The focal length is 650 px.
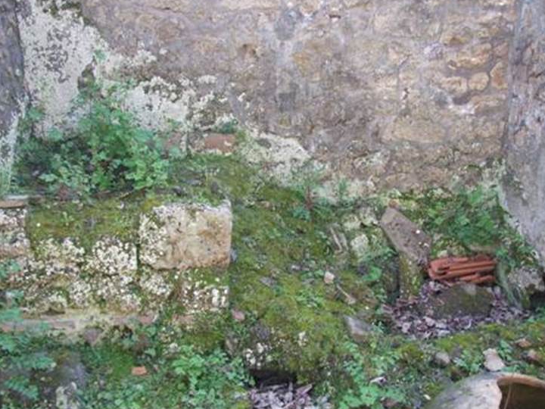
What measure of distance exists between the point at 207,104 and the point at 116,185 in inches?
40.7

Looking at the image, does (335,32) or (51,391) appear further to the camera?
(335,32)

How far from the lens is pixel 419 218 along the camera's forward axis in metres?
4.54

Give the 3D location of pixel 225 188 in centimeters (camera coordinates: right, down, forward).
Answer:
(-30, -10, 425)

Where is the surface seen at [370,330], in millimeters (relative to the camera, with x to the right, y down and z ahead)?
(556, 715, 3665)

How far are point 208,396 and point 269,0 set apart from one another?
2.54 metres

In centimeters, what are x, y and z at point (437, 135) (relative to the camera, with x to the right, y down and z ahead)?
(117, -49, 457)

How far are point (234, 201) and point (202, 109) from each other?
68 cm

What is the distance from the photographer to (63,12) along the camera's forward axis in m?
4.25

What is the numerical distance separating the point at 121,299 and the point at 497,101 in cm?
287

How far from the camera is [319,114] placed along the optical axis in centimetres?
451

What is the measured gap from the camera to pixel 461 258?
14.5 feet

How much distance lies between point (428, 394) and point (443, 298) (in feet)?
3.49

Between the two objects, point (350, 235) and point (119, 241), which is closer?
point (119, 241)

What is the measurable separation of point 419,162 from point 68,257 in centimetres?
246

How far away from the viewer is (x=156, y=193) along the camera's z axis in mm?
3595

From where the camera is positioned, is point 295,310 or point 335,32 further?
point 335,32

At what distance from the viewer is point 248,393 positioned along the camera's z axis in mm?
3392

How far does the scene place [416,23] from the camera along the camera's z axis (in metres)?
4.40

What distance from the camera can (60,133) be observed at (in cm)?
409

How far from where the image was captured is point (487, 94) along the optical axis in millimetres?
4525
